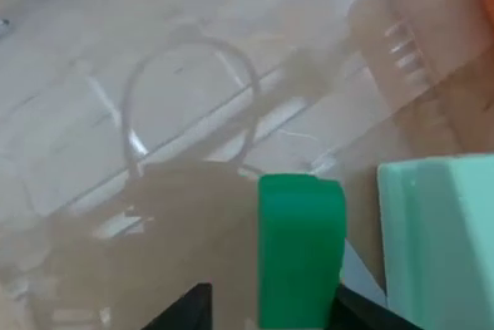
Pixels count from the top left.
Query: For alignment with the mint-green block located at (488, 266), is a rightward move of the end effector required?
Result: Yes
